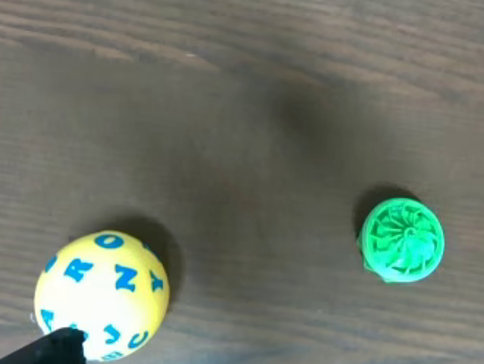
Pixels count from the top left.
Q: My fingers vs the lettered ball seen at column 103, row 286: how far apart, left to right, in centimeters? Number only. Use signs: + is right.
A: -9.7
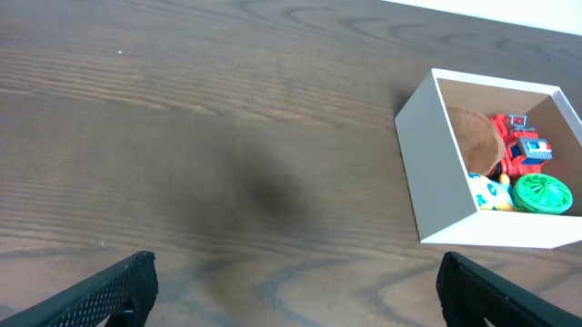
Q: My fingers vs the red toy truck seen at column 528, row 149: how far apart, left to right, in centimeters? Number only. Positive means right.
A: 29.2
